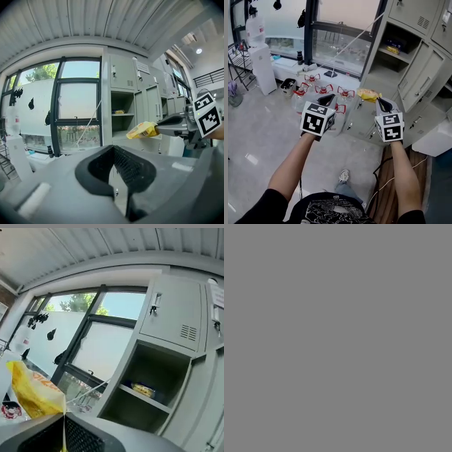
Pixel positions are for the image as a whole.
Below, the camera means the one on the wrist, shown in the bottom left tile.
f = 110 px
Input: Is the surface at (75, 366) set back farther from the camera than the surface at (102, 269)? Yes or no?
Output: No
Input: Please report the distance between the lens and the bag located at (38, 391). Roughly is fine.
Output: About 0.1 m
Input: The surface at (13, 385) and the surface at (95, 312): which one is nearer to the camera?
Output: The surface at (13, 385)
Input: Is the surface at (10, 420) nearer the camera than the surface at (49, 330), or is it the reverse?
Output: The surface at (10, 420)
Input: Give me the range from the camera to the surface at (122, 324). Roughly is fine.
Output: About 1.4 m
